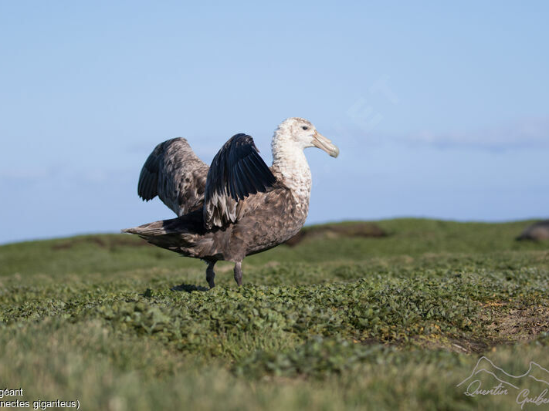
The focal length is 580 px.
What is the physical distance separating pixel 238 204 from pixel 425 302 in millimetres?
3664

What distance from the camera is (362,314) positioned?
8.77 meters

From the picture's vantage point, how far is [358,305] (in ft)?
30.1

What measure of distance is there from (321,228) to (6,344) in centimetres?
3117

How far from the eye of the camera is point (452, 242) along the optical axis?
3219cm

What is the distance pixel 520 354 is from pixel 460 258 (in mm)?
14159

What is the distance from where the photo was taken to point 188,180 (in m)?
12.0

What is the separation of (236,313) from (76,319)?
212cm

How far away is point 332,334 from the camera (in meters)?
8.04

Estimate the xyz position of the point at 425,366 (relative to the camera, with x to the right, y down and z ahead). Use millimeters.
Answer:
(1569, 1673, 5993)

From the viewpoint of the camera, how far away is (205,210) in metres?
10.4

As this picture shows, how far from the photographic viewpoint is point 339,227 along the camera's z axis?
37.8 meters

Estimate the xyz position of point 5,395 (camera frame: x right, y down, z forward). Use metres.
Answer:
(-2.57, 1.81, 5.52)

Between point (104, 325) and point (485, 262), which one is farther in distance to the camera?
point (485, 262)

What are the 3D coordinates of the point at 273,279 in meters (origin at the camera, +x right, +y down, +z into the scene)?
(-0.02, 2.13, 16.62)

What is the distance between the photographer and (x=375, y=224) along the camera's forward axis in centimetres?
3944

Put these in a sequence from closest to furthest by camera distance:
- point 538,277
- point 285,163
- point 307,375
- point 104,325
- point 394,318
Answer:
point 307,375
point 104,325
point 394,318
point 285,163
point 538,277

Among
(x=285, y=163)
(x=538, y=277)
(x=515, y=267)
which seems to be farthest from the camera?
(x=515, y=267)

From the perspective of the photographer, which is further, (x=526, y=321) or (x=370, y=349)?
(x=526, y=321)

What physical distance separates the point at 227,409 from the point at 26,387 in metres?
2.19

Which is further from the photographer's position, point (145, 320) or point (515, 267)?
point (515, 267)

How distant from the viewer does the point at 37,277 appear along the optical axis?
22806 mm

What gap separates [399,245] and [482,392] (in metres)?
26.8
